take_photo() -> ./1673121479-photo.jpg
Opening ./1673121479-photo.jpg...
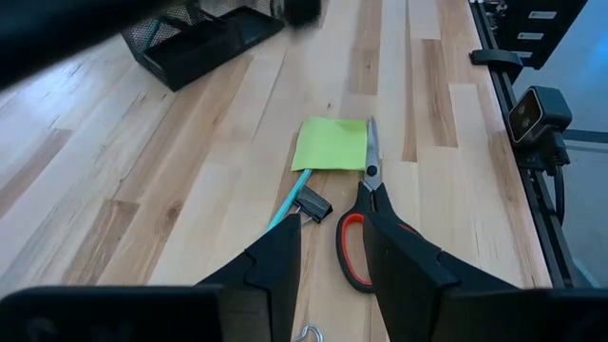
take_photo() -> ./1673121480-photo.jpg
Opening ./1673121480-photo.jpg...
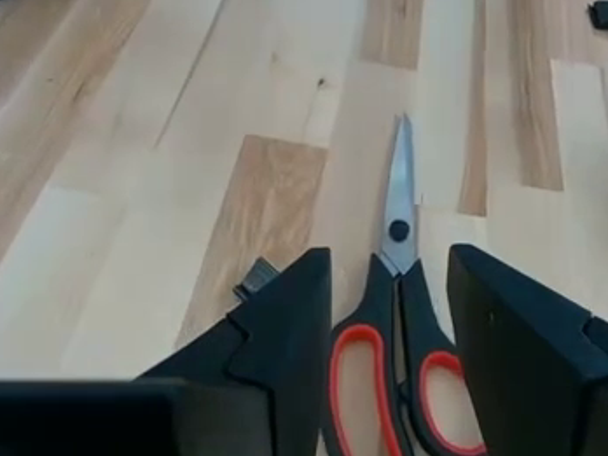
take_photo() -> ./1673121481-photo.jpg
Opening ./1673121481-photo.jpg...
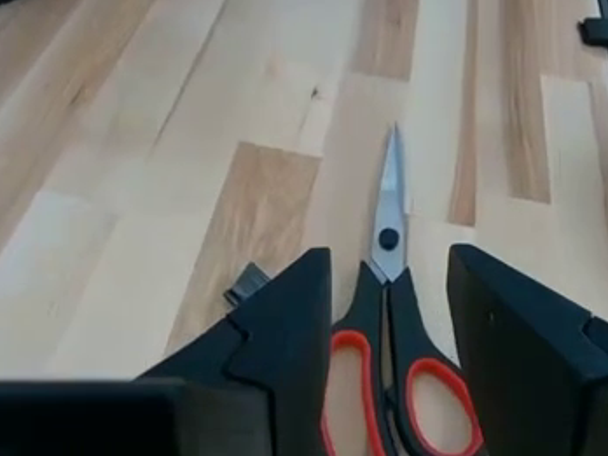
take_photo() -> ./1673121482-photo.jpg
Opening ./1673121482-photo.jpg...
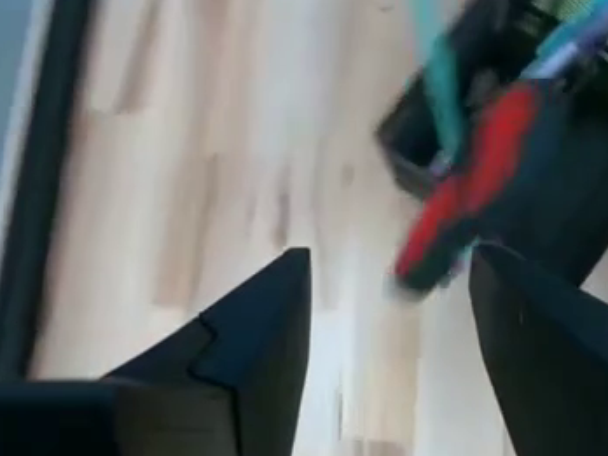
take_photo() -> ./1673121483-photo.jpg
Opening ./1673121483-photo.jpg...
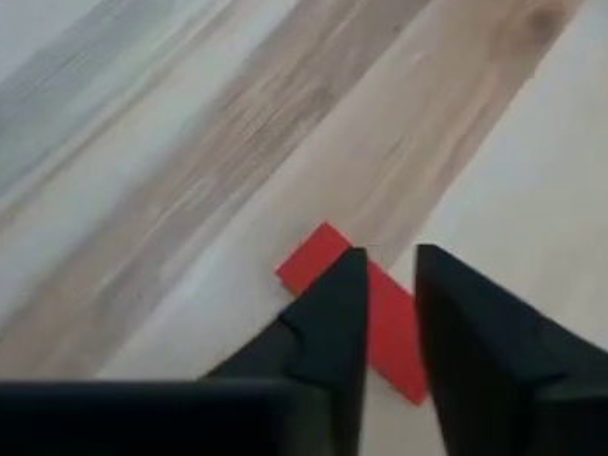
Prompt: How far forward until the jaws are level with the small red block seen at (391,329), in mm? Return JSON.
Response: {"value_mm": 33}

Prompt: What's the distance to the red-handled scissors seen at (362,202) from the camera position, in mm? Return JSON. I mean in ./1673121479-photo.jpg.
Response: {"value_mm": 285}

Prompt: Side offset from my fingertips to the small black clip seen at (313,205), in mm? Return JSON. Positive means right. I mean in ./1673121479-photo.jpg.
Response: {"right_mm": -4}

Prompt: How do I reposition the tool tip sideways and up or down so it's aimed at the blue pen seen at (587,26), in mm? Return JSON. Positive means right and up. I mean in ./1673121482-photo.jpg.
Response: {"right_mm": 81, "up_mm": 36}

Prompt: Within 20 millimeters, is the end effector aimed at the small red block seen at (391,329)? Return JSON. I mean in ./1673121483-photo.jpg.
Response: {"value": false}

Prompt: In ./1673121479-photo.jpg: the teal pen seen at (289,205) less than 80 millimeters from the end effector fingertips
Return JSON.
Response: {"value": false}

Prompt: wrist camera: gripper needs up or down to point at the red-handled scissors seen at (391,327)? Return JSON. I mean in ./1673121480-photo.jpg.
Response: {"value": "down"}

